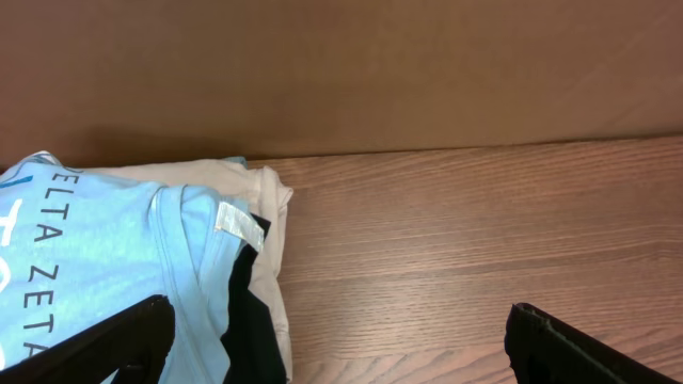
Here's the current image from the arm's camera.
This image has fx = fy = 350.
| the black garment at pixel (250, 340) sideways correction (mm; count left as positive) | +76 |
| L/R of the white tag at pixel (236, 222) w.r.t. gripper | left |
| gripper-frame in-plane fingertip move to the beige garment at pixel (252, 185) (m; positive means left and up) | [+0.100, -0.089] |
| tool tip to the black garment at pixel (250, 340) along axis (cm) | 13.2 |
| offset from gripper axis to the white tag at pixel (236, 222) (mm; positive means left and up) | [+85, -71] |
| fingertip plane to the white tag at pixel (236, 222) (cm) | 16.8 |
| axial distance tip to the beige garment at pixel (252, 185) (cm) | 27.8 |
